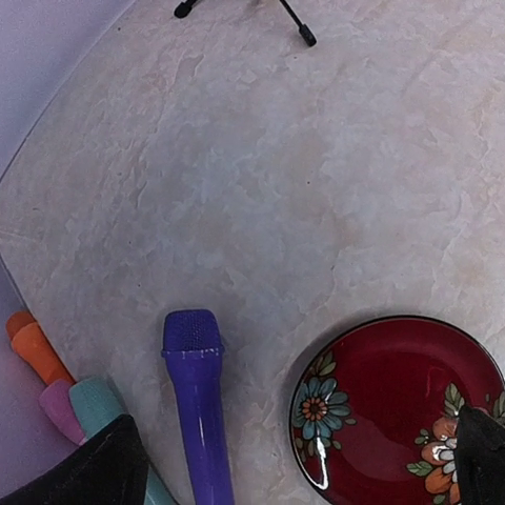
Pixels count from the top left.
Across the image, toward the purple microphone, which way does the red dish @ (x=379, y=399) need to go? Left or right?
left
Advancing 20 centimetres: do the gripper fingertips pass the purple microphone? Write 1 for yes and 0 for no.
1
